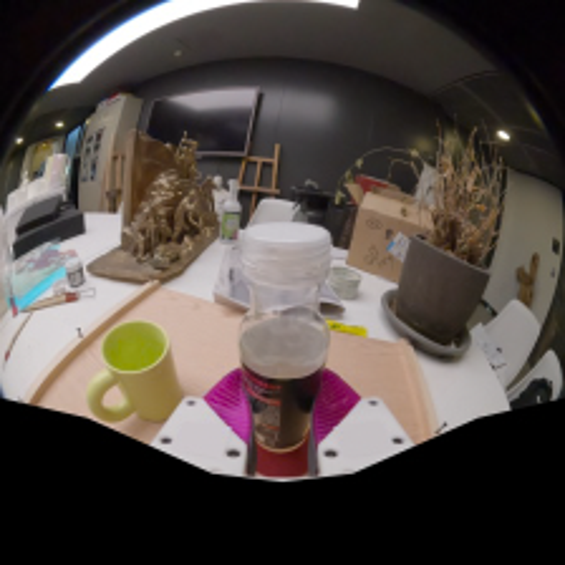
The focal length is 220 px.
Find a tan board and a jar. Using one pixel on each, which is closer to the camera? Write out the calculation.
Tan board: at (203, 334), depth: about 34.1 cm
Jar: at (283, 336), depth: about 9.4 cm
Compare the depths: 9.4 < 34.1
Closer: jar
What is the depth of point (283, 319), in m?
0.093
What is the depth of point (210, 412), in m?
0.084
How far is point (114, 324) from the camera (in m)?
0.299
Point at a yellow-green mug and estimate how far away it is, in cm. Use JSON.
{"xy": [137, 356], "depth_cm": 20.8}
